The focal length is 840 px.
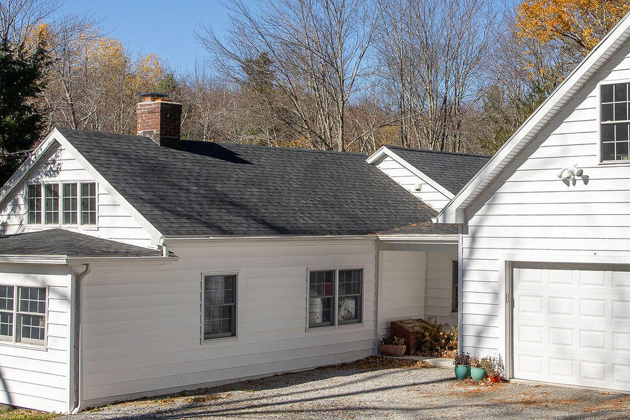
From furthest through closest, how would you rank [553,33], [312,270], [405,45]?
[405,45]
[553,33]
[312,270]

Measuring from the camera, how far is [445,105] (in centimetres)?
4192

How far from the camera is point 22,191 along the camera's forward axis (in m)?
19.3

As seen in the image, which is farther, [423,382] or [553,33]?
[553,33]

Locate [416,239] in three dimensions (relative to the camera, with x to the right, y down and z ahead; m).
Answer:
(2.20, 0.64, 18.12)

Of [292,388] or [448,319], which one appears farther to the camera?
[448,319]

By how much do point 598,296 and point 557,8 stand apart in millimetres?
23598

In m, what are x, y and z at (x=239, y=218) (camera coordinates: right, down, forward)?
(-1.48, 0.16, 17.48)

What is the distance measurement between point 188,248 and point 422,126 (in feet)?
90.8

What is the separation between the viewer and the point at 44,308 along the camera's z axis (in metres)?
15.6

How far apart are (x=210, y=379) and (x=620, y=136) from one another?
889cm

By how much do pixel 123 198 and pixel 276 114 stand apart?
2576 centimetres

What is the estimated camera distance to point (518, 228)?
1508 centimetres

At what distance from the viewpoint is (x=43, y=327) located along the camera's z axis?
1560 centimetres

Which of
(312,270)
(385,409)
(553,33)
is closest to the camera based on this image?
(385,409)

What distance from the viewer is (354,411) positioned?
13.8 meters

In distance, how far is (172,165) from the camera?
18.8 m

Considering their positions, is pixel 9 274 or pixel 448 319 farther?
pixel 448 319

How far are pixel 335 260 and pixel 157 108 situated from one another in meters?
5.53

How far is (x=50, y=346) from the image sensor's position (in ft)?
50.7

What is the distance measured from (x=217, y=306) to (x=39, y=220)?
475 centimetres

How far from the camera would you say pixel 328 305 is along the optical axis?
18701mm

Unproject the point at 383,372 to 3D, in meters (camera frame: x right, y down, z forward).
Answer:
(1.44, 3.34, 17.48)
